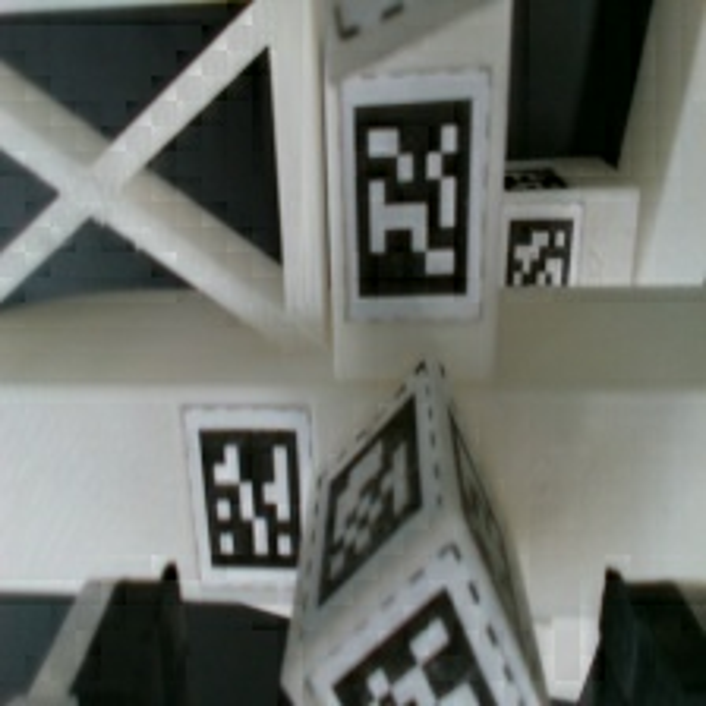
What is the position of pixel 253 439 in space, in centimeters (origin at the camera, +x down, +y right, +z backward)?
(1.0, -2.0, -9.7)

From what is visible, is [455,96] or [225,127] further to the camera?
[225,127]

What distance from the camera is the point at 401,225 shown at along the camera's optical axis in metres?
0.09

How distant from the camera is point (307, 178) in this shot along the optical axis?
90mm

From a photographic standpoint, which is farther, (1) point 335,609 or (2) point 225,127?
(2) point 225,127

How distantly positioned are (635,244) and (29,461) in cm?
17.0

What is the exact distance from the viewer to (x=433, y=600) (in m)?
0.07

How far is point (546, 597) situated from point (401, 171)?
57 mm

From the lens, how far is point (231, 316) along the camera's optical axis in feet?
0.36

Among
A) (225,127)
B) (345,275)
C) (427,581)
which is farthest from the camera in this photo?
(225,127)

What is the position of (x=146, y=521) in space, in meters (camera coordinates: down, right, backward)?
(0.020, -0.043, -0.103)

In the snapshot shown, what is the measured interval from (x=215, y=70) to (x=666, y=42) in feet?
0.49

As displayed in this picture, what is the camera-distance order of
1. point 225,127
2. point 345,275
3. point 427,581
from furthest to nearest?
point 225,127 > point 345,275 > point 427,581

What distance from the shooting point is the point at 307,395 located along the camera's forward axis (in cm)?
9.5

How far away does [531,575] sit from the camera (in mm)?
100

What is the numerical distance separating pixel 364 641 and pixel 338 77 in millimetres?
50

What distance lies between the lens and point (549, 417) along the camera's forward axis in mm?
93

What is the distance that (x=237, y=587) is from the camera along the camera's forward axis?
10.6 centimetres

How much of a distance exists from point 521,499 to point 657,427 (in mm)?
25

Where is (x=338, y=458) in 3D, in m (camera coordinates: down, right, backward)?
(0.012, -0.004, -0.095)

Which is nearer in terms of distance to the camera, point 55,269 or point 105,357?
point 105,357

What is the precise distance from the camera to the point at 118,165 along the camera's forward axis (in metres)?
0.09

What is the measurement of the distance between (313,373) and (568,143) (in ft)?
0.43
